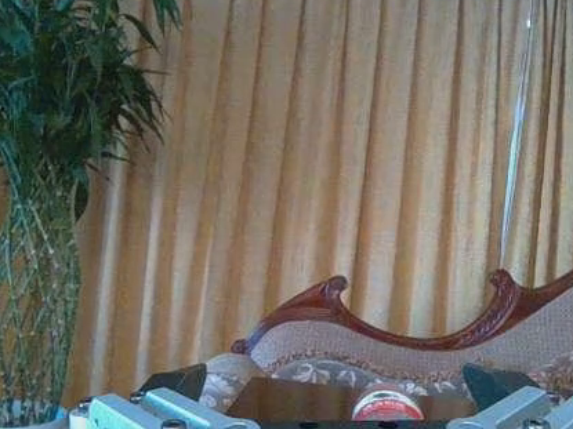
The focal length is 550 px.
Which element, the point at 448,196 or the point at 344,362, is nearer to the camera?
the point at 344,362

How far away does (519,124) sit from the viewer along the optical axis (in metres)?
2.357

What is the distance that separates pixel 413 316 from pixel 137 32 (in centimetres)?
178.1

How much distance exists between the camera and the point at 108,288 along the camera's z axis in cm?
244.9

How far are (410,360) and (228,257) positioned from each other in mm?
1010

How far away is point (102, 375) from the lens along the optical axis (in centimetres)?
244.1

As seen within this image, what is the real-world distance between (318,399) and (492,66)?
2136 millimetres

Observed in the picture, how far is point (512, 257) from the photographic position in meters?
2.303

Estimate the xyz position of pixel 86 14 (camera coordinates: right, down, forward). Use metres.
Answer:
(-0.710, -0.709, 2.000)

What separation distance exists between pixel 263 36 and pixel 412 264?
1.221m

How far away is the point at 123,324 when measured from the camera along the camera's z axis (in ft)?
8.046

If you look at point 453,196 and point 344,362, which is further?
point 453,196

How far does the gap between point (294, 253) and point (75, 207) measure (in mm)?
922

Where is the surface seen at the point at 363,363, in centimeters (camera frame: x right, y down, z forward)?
(23.9, 46.2, 164.8)

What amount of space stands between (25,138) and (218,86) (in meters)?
0.954

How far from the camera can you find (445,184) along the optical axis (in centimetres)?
237.9

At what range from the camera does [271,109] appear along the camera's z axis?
8.123ft

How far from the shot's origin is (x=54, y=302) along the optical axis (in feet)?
5.975

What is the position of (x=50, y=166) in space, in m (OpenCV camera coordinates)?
(-0.775, -0.156, 1.826)

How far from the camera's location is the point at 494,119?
236.5cm
